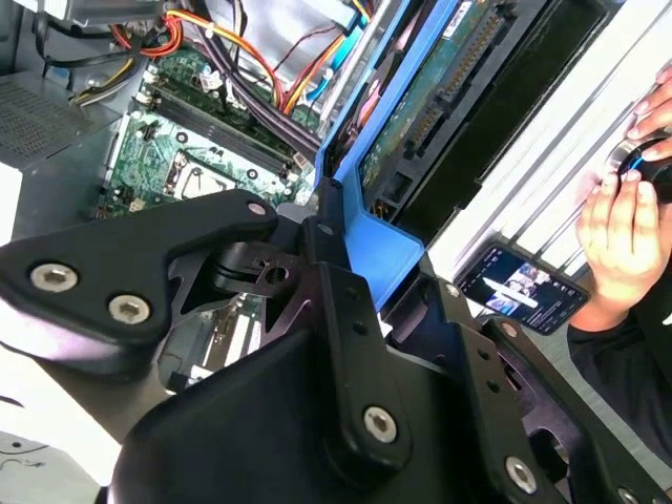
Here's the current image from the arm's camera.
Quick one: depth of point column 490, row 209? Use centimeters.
45.9 cm, roughly.
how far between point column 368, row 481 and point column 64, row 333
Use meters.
Looks like 0.049 m.
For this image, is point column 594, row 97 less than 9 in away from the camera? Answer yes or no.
no
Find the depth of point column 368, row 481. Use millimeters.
Its depth is about 61 mm.
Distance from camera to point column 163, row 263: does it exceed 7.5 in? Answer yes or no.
no
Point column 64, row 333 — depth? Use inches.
The depth is 2.4 in.
